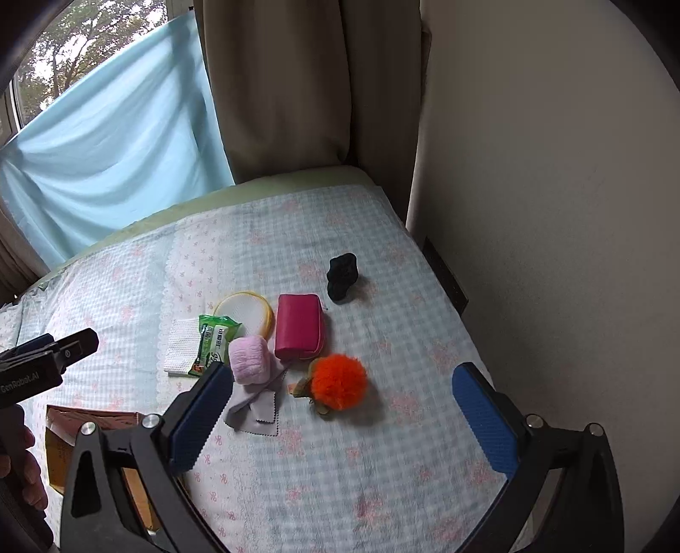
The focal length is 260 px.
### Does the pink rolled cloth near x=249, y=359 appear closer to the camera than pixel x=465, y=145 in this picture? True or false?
True.

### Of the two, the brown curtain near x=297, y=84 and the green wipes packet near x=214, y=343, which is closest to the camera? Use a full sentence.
Comparing how far the brown curtain near x=297, y=84 and the green wipes packet near x=214, y=343 are from the camera, the nearer is the green wipes packet.

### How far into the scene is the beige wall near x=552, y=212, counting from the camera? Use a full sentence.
Seen from the camera, the beige wall near x=552, y=212 lies at a depth of 303 mm.

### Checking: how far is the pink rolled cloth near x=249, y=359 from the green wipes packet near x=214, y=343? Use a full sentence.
The segment joining the pink rolled cloth near x=249, y=359 and the green wipes packet near x=214, y=343 has a length of 72 mm.

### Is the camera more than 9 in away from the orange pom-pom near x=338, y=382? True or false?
True.

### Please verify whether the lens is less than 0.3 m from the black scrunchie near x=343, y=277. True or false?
False.

